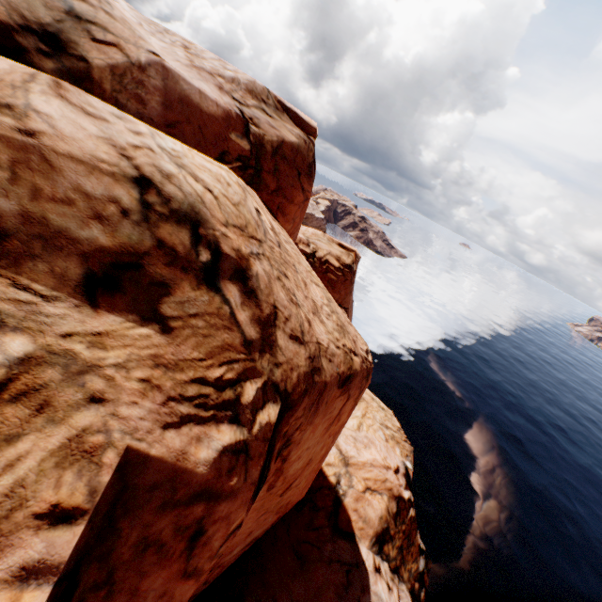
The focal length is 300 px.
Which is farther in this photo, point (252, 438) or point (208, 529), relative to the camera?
point (252, 438)

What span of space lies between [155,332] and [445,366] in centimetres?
7057

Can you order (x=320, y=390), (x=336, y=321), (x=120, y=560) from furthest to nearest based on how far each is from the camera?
(x=336, y=321) > (x=320, y=390) > (x=120, y=560)

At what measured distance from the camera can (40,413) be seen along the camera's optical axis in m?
2.62

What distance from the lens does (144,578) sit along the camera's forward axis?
10.5 feet

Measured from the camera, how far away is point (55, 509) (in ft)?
7.84

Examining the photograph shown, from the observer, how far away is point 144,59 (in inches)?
289

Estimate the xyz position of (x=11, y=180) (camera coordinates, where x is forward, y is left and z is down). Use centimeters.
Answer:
(319, 306, -128)

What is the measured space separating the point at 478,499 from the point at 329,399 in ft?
139

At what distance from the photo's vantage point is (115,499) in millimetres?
2914

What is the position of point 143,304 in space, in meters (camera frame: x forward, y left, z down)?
(3.90, 2.04, 0.04)

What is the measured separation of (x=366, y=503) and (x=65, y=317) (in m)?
15.0

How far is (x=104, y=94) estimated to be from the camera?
643 centimetres

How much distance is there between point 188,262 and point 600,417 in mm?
112550

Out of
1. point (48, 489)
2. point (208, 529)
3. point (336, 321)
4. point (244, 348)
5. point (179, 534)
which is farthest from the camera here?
point (336, 321)

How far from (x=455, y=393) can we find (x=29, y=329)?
65.1 meters

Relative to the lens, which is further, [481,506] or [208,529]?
[481,506]

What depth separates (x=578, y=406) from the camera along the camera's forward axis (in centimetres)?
7769

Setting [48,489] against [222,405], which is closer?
[48,489]

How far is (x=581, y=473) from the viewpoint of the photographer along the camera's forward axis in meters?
52.3

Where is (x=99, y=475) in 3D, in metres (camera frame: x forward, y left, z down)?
(2.69, 1.80, 1.56)

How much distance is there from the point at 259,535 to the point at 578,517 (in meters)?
56.3

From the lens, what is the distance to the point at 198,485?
3.58m
